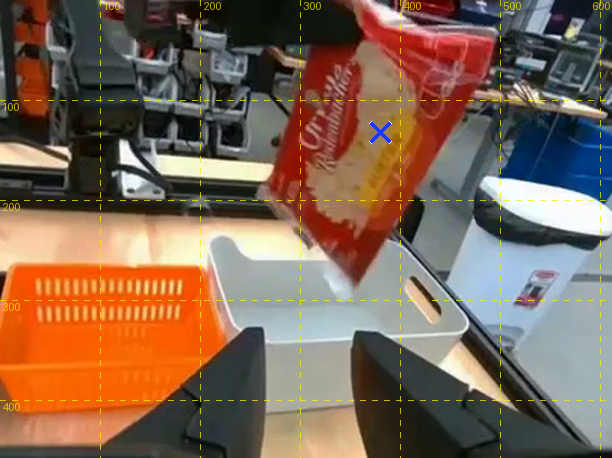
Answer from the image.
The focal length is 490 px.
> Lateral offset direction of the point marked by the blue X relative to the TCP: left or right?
Right.
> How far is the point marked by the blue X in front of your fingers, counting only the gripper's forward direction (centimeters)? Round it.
16 centimeters.
